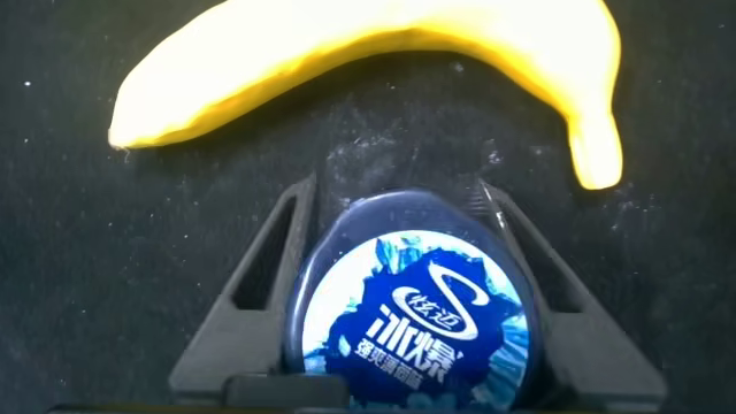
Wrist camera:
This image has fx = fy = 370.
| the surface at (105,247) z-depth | 0.160 m |
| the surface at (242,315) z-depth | 0.073 m |
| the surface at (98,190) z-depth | 0.161 m |
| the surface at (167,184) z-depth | 0.157 m |
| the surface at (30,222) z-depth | 0.164 m |
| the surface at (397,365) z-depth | 0.063 m |
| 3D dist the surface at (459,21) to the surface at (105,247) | 0.167 m |
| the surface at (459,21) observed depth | 0.117 m |
